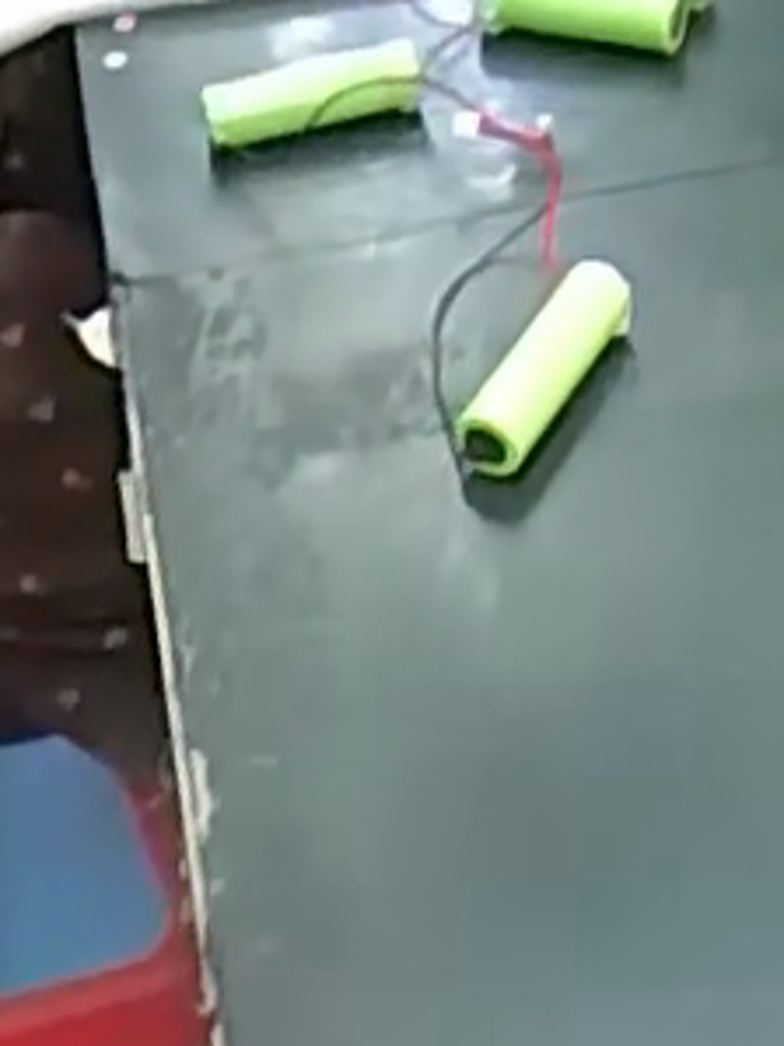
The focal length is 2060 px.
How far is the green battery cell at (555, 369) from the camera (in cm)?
39.6
